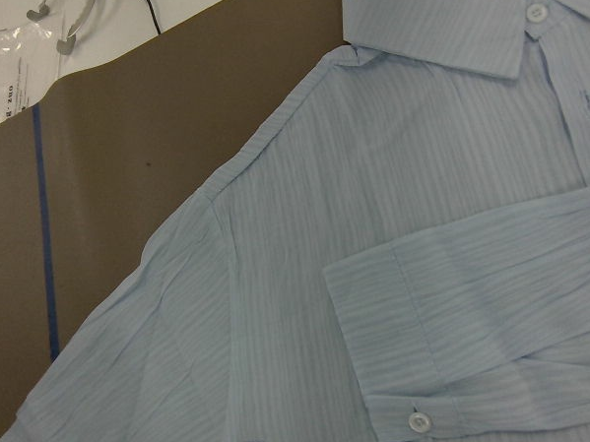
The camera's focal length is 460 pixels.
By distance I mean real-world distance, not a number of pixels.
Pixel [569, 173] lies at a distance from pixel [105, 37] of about 55.9 centimeters.
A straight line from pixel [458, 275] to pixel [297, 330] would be 10.9 centimeters long.
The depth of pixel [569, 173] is 26.1 centimeters.
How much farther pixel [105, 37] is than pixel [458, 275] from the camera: 31.6 centimeters.
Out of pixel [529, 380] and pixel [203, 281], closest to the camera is pixel [529, 380].
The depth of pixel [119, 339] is 35.9 centimeters.
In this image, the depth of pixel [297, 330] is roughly 30.5 centimeters.
